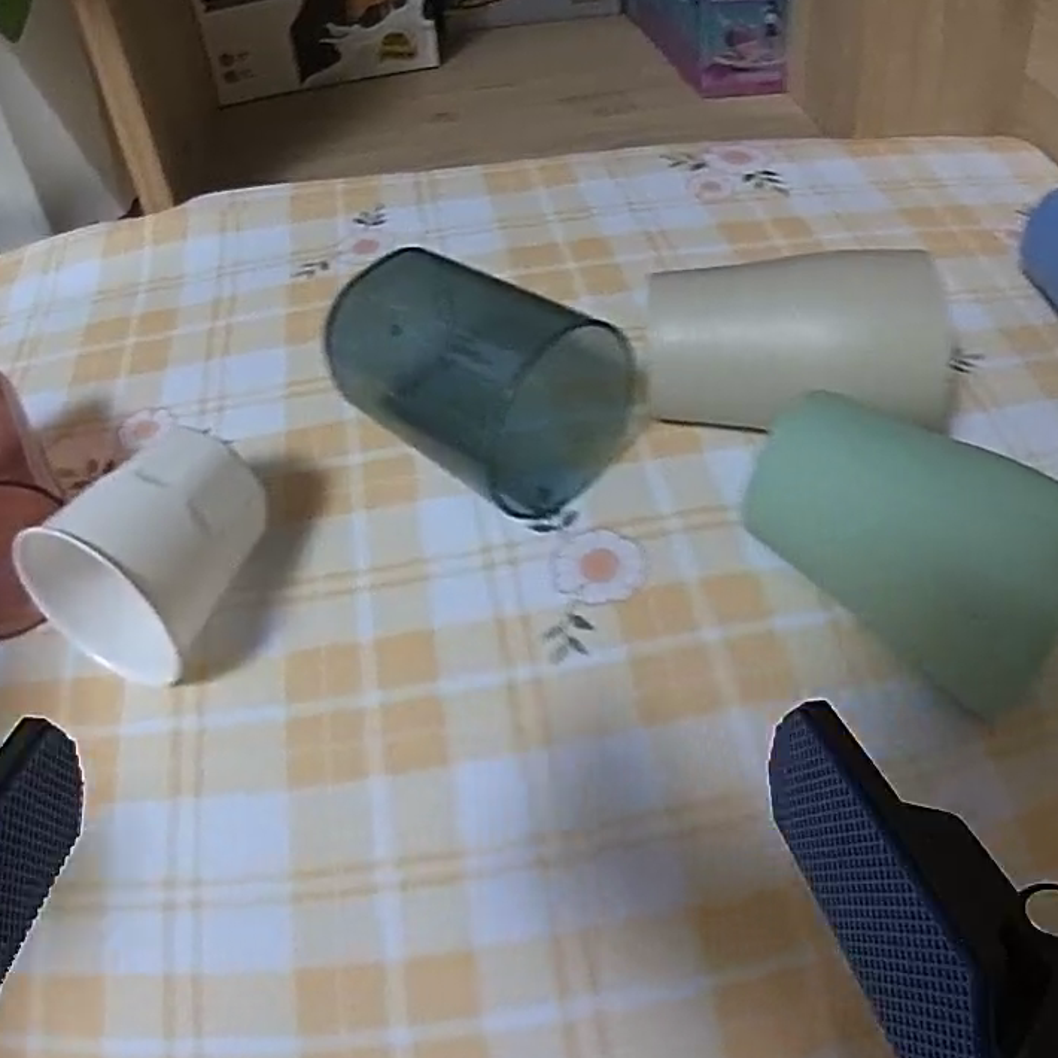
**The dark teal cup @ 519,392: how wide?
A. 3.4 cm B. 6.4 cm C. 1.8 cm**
B

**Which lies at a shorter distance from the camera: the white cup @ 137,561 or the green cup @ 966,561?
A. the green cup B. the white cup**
A

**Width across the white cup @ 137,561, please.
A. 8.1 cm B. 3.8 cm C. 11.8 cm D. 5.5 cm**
D

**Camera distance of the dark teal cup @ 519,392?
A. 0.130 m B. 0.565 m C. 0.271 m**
C

